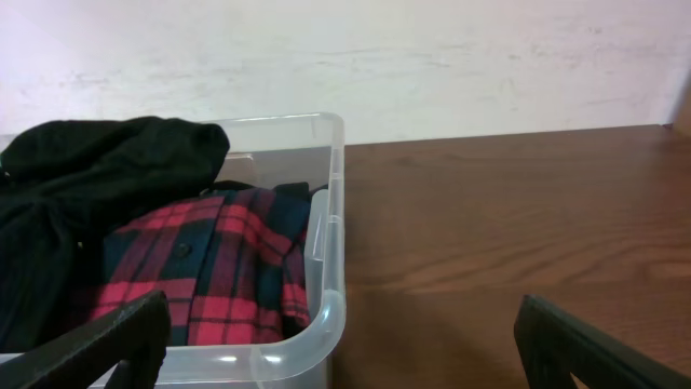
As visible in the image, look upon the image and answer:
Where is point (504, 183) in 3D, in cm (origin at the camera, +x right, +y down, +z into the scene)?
(21.8, -1.3, 46.8)

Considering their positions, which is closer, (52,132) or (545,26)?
(52,132)

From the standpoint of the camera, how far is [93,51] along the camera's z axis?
0.529 metres

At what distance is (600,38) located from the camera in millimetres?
526

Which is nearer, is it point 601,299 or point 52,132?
point 601,299

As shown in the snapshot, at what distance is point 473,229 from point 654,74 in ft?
1.475

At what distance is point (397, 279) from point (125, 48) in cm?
52.4

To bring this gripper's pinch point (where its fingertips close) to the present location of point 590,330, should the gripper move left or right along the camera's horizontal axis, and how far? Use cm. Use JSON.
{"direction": "right", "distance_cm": 5.2}

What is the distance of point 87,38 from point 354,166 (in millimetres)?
444

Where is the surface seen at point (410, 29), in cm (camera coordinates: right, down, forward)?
(10.2, -24.3, 51.8)

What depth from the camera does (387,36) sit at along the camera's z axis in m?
0.522

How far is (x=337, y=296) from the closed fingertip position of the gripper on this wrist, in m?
0.052

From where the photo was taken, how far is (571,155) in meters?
0.522

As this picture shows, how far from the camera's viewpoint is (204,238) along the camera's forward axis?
22.6 cm

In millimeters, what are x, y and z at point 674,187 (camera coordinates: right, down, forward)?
(412, -7, 431)

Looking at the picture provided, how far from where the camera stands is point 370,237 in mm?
392

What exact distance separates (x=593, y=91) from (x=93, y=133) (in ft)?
2.288

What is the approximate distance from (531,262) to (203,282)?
29.9 cm

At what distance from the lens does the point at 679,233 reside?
35.9 centimetres

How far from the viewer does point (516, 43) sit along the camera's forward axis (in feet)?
1.737

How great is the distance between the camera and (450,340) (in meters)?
0.275

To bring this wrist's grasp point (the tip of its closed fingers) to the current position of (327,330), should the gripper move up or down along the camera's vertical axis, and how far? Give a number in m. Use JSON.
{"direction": "down", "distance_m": 0.018}

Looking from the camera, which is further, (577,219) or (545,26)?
(545,26)

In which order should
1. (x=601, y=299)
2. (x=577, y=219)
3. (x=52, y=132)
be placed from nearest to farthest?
(x=601, y=299) → (x=52, y=132) → (x=577, y=219)

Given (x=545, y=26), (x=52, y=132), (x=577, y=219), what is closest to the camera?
(x=52, y=132)

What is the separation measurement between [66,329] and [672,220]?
0.539 metres

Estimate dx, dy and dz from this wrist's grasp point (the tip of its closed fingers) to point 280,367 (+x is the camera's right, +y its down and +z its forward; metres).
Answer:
(-0.022, 0.028, 0.030)
